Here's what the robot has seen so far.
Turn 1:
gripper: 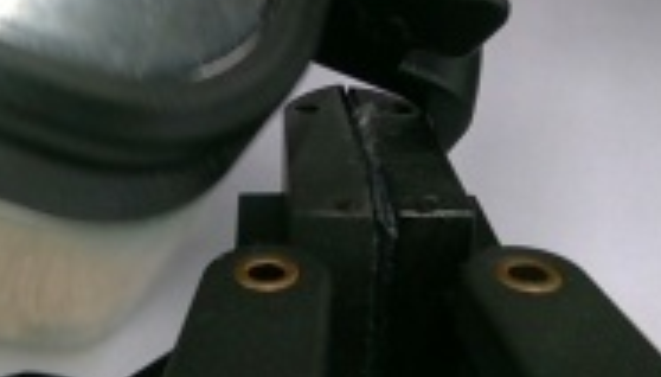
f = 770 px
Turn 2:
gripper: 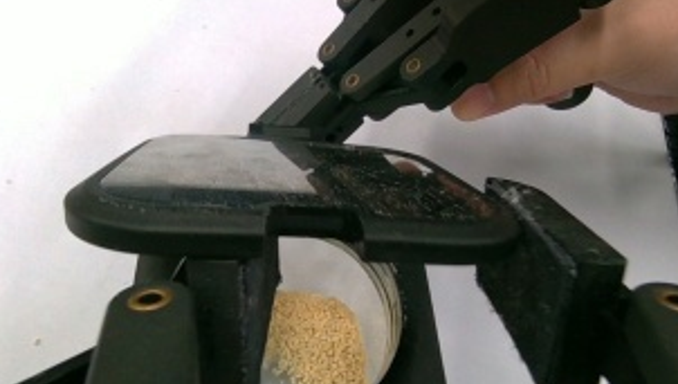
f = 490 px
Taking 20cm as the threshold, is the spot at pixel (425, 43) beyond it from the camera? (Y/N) N.
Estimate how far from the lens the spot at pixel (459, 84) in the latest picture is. ~15.6cm.
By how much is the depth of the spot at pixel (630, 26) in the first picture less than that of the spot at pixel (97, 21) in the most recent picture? 6.3cm.
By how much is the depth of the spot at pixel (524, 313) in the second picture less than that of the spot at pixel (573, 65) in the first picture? 12.0cm.
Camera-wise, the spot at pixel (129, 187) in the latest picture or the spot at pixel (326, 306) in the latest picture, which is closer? The spot at pixel (129, 187) in the latest picture.
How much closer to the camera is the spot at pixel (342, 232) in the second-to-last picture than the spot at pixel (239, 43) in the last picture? 20.9cm.
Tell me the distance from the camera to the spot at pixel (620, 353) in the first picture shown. ~6.8cm.
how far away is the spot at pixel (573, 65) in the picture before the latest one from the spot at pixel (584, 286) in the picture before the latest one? ~14.2cm.
